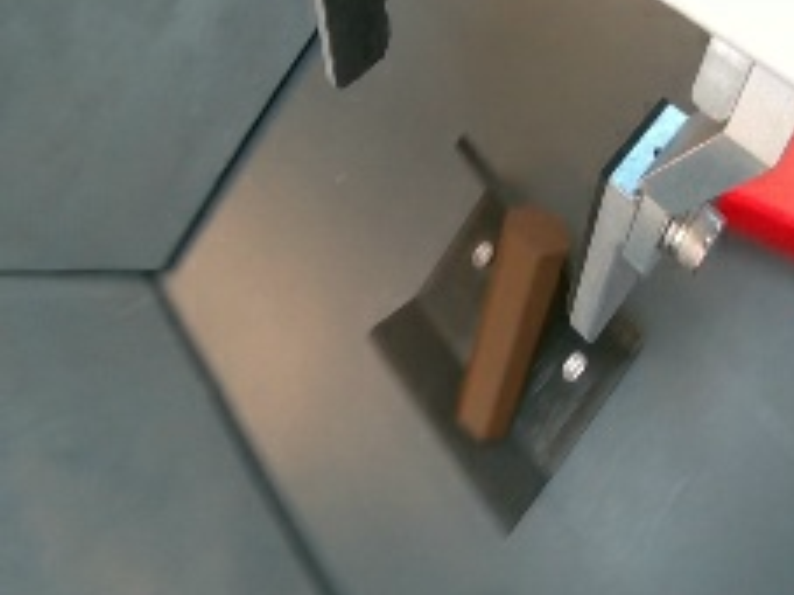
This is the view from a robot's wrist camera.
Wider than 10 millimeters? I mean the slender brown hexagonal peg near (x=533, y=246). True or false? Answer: True
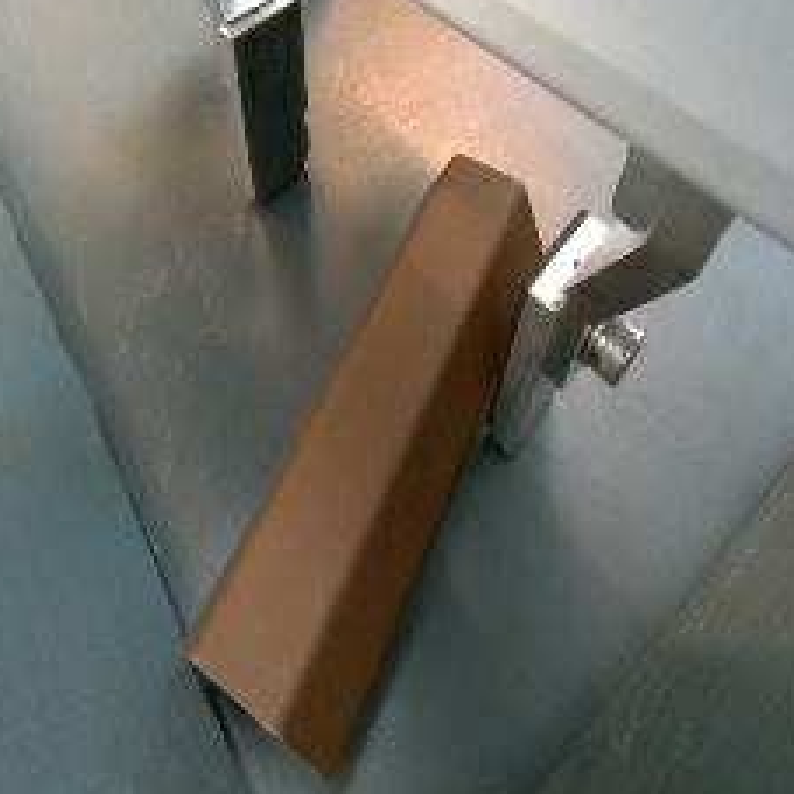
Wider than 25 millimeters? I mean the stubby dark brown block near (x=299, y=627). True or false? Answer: True
